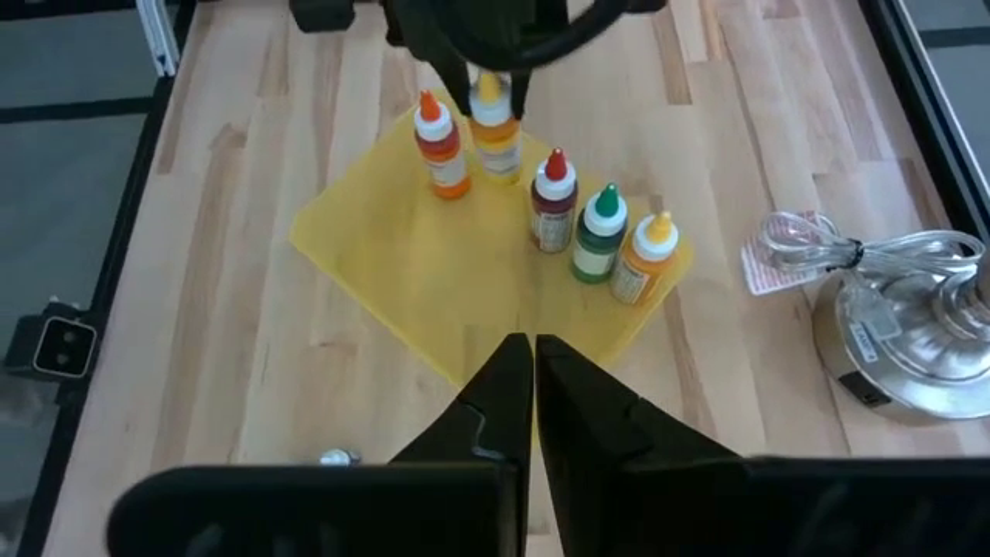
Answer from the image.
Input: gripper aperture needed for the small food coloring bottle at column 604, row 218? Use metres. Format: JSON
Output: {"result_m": 0.030}
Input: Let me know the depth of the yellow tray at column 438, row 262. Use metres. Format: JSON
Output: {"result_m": 0.436}
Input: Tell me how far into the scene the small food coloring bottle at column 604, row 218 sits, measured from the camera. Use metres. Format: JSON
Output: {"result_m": 0.332}
